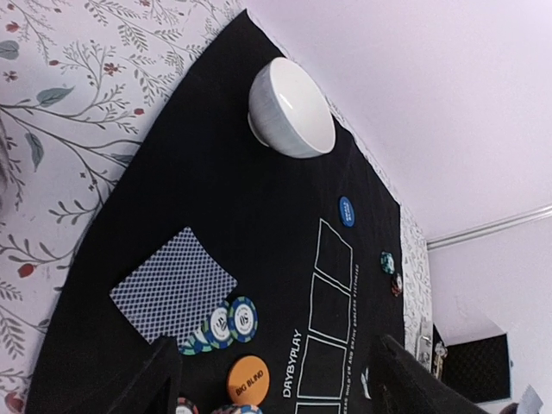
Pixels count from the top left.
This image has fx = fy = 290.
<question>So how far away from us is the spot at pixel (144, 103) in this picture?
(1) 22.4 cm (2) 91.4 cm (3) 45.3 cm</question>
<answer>1</answer>
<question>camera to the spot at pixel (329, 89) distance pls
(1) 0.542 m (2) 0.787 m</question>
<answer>1</answer>
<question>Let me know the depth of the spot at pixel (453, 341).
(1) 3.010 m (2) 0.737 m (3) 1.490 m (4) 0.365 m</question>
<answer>2</answer>
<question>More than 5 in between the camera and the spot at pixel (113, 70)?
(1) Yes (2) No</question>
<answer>1</answer>
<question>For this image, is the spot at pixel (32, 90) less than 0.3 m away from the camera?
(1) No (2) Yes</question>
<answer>2</answer>
